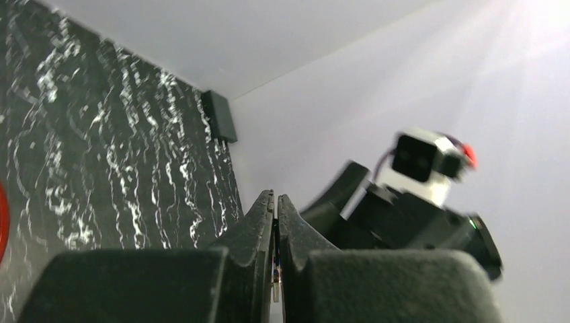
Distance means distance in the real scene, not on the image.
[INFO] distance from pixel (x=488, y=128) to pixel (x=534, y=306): 40 cm
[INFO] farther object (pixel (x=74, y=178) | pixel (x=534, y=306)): pixel (x=534, y=306)
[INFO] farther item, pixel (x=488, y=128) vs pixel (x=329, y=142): pixel (x=329, y=142)
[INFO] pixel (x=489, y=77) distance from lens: 71 cm
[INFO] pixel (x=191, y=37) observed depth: 71 cm
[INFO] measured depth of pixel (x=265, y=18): 71 cm
